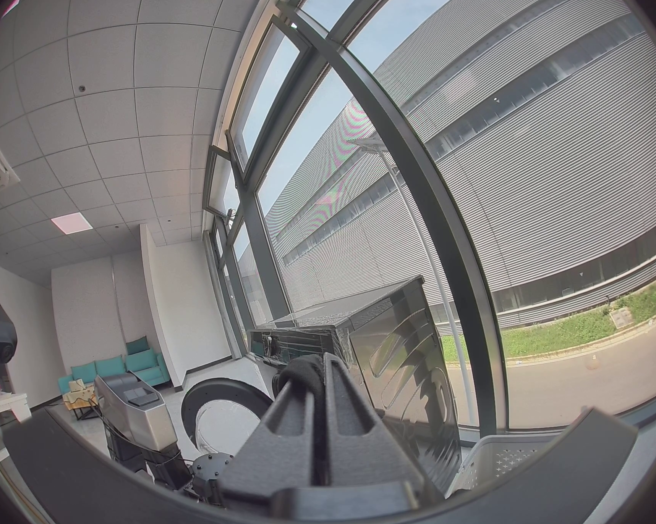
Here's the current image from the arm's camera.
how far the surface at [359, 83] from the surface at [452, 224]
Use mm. approximately 640 mm
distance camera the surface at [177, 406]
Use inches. approximately 80.7 in
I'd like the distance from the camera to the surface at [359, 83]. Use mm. approximately 604 mm
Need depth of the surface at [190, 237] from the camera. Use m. approximately 3.954 m
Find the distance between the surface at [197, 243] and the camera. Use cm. approximately 416.3 cm
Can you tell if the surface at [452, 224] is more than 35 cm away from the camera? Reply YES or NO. YES
